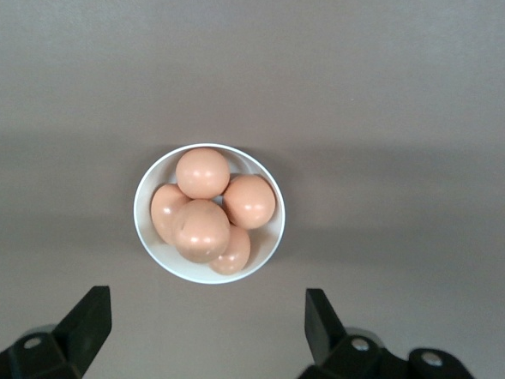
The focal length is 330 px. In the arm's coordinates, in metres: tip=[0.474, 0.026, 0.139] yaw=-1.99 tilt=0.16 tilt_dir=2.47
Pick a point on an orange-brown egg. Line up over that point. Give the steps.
Orange-brown egg: pixel (249, 196)
Going straight down, the gripper lands at: (219, 234)
Error right in the picture ≈ 0.020 m
Error up in the picture ≈ 0.018 m
Picture right, in the arm's axes = (cos(yaw), sin(yaw)) = (cos(-1.99), sin(-1.99)) = (-0.407, -0.913)
Picture up, in the arm's axes = (-sin(yaw), cos(yaw)) = (0.913, -0.407)
Move = error right · picture right + error up · picture up = 0.020 · (-0.407, -0.913) + 0.018 · (0.913, -0.407) = (0.008, -0.026) m
Goal = tip + move = (0.474, 0.026) + (0.008, -0.026) = (0.482, 0.000) m
Distance to move = √(0.008² + (-0.026)²) = 0.027 m
Lined up already (within 0.02 m)? 0.027 ≥ 0.02, so no
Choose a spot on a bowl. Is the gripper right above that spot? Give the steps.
Bowl: pixel (266, 237)
Going straight down, the gripper lands at: (219, 234)
Error right in the picture ≈ 0.035 m
Error up in the picture ≈ -0.022 m
Picture right, in the arm's axes = (cos(yaw), sin(yaw)) = (cos(-1.99), sin(-1.99)) = (-0.407, -0.913)
Picture up, in the arm's axes = (-sin(yaw), cos(yaw)) = (0.913, -0.407)
Move = error right · picture right + error up · picture up = 0.035 · (-0.407, -0.913) + (-0.022) · (0.913, -0.407) = (-0.034, -0.023) m
Goal = tip + move = (0.474, 0.026) + (-0.034, -0.023) = (0.440, 0.003) m
Distance to move = √((-0.034)² + (-0.023)²) = 0.041 m
Lined up (within 0.02 m)? 0.041 ≥ 0.02, so no
